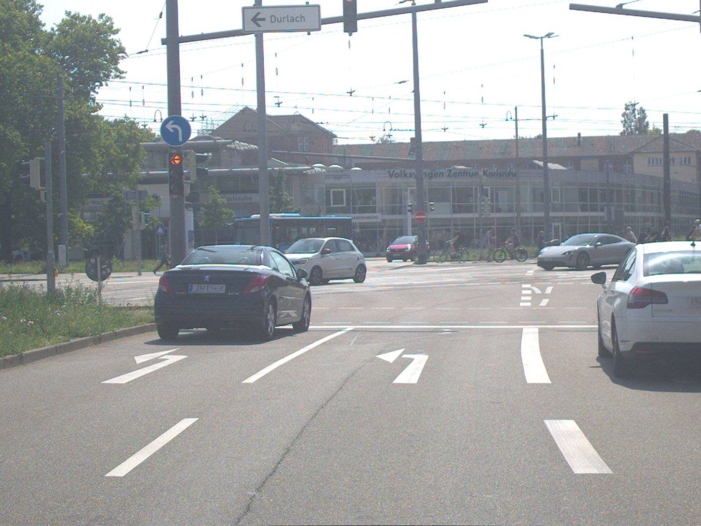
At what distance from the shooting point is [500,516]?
8216mm

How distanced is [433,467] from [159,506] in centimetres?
225

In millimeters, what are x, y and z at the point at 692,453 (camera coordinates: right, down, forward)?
(2418, 1342, 10595)

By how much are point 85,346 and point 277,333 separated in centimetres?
325

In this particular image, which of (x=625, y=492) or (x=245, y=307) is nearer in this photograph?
(x=625, y=492)

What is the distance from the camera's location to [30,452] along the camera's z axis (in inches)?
420

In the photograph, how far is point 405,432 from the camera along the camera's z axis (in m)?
11.7

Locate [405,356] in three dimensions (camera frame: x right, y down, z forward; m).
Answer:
(0.70, 1.17, 19.01)

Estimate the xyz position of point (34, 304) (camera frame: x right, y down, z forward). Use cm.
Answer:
(-439, 58, 2092)

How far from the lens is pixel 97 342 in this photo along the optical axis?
20.3 meters

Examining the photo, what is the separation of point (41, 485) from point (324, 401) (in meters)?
4.87

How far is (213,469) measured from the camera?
9.87 m

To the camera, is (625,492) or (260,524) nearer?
(260,524)

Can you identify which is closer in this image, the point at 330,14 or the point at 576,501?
the point at 576,501

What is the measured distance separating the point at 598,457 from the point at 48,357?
30.6 ft

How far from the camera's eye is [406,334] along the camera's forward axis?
2320 cm

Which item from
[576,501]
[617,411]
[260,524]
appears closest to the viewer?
[260,524]

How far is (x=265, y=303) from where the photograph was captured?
21.4 metres

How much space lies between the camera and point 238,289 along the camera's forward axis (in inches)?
837

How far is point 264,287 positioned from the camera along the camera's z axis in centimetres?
2157

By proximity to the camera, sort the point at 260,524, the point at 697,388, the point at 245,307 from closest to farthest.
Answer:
1. the point at 260,524
2. the point at 697,388
3. the point at 245,307

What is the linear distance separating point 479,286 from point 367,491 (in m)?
33.3

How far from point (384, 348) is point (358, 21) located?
1011 centimetres
